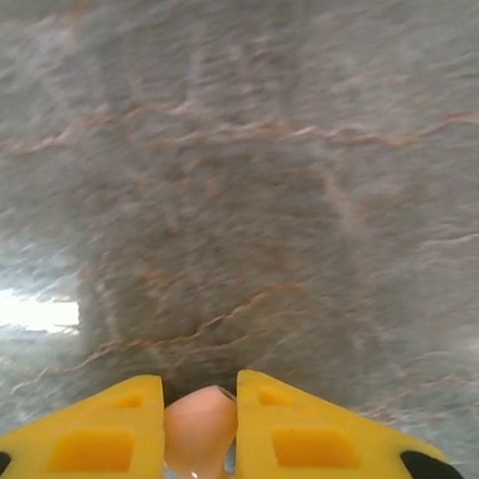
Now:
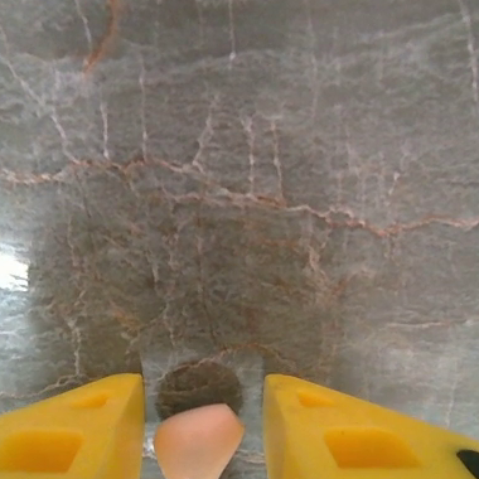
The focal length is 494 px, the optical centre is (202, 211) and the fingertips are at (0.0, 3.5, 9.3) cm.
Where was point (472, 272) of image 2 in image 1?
out of view
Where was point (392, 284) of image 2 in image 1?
[421, 197]
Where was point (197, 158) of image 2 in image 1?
[191, 96]
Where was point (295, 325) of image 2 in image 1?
[326, 258]
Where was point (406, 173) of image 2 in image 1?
[410, 74]
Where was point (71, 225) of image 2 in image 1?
[81, 186]
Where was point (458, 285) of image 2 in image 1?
out of view
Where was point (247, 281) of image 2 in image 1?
[267, 217]
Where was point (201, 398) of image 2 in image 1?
[243, 350]
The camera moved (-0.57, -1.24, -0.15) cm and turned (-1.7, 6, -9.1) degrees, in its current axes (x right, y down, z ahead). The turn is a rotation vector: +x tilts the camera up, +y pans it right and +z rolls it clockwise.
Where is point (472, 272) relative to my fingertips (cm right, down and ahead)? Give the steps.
Same point in image 1: out of view, so can't triangulate
Depth by eye ≈ 8.6 cm
Right of the camera = (x - centre x) · depth / focal length = (472 - 202) · 8.6 / 494 = 4.7 cm
Down from the camera = (y - centre y) · depth / focal length = (272 - 211) · 8.6 / 494 = 1.1 cm
Offset = (right, down, depth) - fingertips = (4.7, 1.1, 8.6) - (0.0, 3.5, 9.3) = (4.7, -2.4, -0.7) cm
Between the fingers? no
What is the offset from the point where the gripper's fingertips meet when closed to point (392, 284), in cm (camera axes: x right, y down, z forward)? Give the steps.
Same point in image 1: (421, 197)
Lens distortion: small
With the camera's turn undone = (421, 197) rotated by (1.7, -6, 9.1) degrees = (363, 213)
Parallax in y = 213 - 284 = -71 px
Pixels from centre = 213 - 211 = 2 px
Depth = (focal length · move down - pixels from centre · move ahead) / parallax = (494 · (-1.24) - 2 · (-0.15)) / (-71) = (-612.56 - (-0.3)) / (-71) = -612.26 / (-71) = 8.6 cm
Right of the camera = (x - centre x) · depth / focal length = (392 - 202) · 8.6 / 494 = 3.3 cm
Down from the camera = (y - centre y) · depth / focal length = (284 - 211) · 8.6 / 494 = 1.3 cm
Offset = (right, down, depth) - fingertips = (3.3, 1.3, 8.6) - (0.0, 3.5, 9.3) = (3.3, -2.2, -0.7) cm
Between the fingers? no
